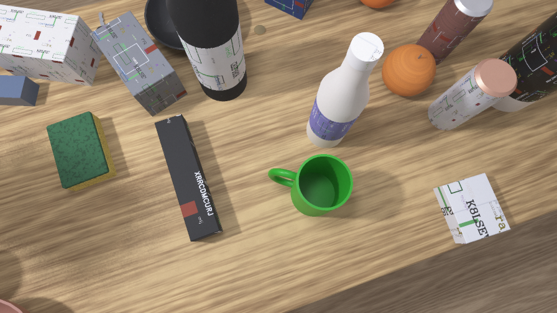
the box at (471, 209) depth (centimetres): 46.6
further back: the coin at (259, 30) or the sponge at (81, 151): coin
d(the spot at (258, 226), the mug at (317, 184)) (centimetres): 10.8
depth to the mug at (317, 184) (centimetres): 49.5
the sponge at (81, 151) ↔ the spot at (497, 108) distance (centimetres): 64.6
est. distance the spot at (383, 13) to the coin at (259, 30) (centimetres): 22.0
